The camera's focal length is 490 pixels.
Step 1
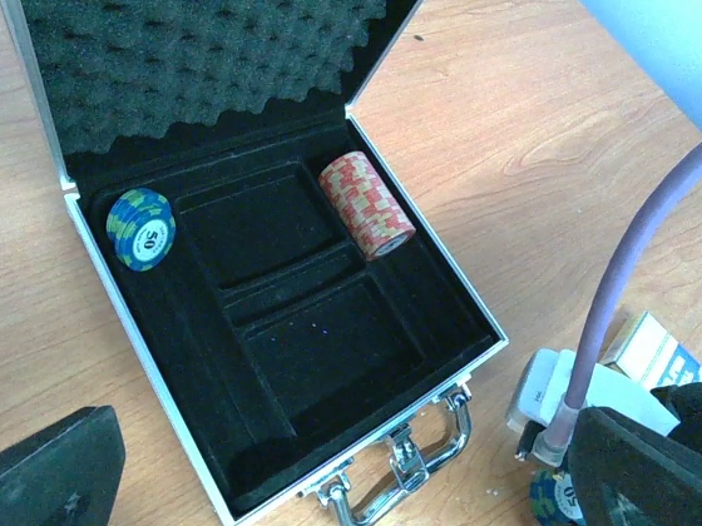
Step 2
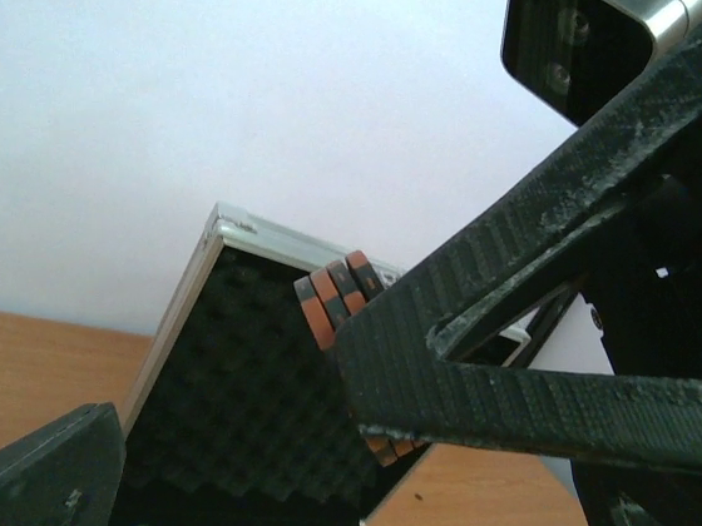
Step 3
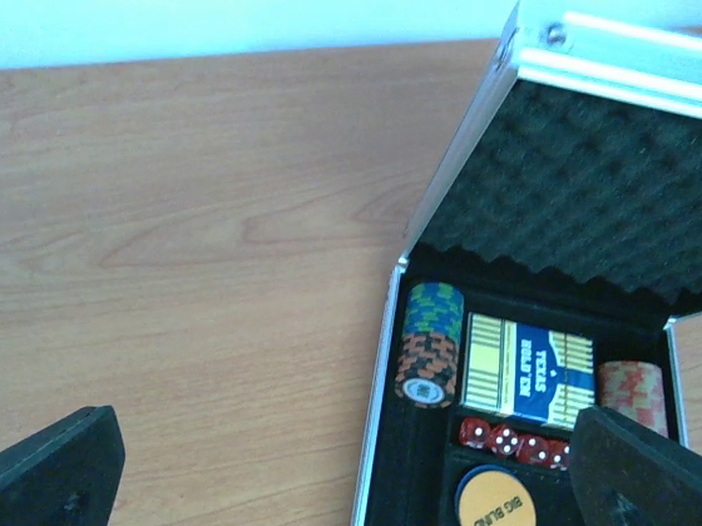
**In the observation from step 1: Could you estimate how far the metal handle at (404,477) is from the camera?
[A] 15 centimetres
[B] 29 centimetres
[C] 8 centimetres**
[B]

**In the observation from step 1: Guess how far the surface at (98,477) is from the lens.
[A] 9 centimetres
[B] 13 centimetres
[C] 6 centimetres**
[A]

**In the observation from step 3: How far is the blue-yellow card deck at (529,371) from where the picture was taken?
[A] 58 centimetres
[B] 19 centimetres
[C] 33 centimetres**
[C]

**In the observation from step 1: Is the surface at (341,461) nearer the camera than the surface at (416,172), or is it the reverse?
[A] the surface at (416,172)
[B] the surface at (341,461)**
[B]

